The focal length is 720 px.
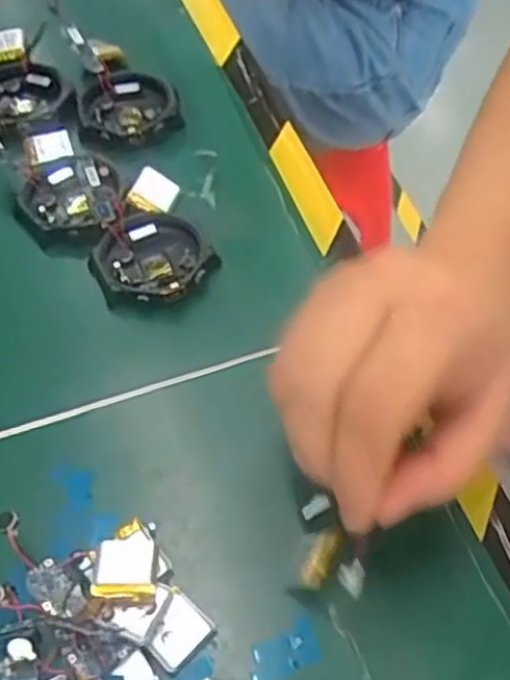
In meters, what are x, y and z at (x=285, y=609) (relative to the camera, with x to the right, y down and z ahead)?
(0.011, 0.095, 0.247)

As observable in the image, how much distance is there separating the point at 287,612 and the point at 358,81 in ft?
2.004

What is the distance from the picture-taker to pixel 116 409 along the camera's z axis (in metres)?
0.299

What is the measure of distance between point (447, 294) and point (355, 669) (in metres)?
0.130

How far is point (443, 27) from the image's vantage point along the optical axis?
0.749m

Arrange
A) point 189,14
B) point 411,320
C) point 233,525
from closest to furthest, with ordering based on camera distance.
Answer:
1. point 411,320
2. point 233,525
3. point 189,14

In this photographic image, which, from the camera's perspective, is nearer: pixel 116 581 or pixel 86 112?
pixel 116 581

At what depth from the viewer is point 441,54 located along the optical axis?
0.781 metres

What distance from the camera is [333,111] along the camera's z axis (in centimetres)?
75.2

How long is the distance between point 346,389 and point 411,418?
0.021 meters

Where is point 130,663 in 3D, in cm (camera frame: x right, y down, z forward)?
(-4.2, 10.8, 23.4)

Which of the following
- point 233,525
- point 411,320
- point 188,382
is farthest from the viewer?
point 188,382

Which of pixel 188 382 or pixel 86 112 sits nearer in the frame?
pixel 188 382

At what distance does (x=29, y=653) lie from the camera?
0.231 m

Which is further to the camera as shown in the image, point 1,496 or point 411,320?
point 1,496

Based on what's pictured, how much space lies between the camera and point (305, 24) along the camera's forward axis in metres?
0.711

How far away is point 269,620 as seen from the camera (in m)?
0.245

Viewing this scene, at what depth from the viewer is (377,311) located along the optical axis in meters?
0.214

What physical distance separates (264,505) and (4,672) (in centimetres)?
10.6

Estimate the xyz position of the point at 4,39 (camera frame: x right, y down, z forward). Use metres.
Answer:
(-0.141, -0.169, 0.440)

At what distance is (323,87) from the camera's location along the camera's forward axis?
2.402 ft

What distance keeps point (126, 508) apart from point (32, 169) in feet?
0.603

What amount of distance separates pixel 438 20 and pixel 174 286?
0.551m
